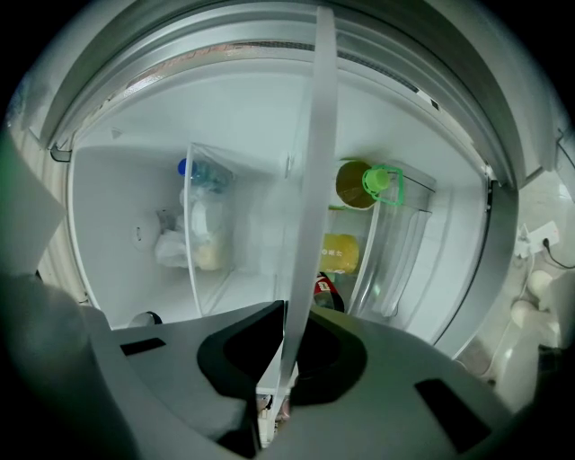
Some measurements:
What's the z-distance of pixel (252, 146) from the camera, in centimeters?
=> 24.2
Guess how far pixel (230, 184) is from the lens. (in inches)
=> 17.7
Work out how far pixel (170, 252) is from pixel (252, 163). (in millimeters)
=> 352
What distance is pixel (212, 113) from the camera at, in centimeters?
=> 13.3
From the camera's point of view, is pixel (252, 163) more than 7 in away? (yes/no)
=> yes
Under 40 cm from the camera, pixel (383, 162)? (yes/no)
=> yes
